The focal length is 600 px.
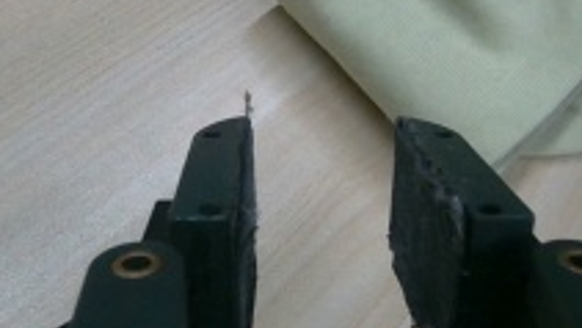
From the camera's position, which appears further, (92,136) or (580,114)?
(580,114)

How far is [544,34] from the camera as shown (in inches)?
6.17

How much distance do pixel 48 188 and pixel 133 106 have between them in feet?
0.099

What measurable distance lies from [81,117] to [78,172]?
1.5 cm

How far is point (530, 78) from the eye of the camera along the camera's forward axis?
154 millimetres

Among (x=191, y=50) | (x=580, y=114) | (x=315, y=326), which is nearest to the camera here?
(x=315, y=326)

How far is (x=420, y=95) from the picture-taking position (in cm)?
15.0

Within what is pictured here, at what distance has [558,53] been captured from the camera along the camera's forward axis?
0.155 metres

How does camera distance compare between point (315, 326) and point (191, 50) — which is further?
point (191, 50)

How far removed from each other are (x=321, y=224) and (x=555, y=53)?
0.075 m

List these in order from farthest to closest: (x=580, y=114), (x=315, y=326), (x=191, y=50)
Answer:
1. (x=580, y=114)
2. (x=191, y=50)
3. (x=315, y=326)

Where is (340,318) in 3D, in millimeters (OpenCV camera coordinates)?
(12, 36, 144)

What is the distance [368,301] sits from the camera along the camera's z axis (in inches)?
5.82

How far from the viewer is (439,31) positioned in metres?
0.157

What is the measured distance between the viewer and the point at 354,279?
0.490ft

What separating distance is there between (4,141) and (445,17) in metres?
0.116

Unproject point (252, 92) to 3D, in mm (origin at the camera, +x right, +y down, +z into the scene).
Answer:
(-11, -20, 165)

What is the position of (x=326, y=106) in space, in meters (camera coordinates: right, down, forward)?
(0.010, -0.017, 0.169)

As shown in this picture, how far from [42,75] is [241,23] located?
5.8cm

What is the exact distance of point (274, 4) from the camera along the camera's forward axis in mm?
181

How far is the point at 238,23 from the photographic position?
0.572 ft

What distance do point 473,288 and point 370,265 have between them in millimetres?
94
